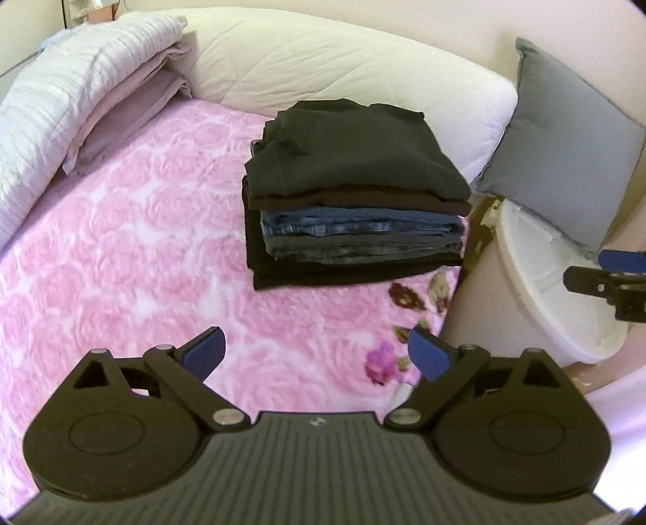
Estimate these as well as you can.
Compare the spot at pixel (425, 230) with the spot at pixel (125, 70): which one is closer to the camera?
The spot at pixel (425, 230)

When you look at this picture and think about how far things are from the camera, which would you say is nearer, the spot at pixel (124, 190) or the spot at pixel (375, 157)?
The spot at pixel (375, 157)

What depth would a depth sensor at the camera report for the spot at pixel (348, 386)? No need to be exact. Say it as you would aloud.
Three hundred eighty-five millimetres

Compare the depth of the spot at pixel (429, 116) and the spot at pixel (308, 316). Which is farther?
The spot at pixel (429, 116)

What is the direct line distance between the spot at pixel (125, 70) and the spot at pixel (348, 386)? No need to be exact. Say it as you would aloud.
Eight hundred forty-two millimetres

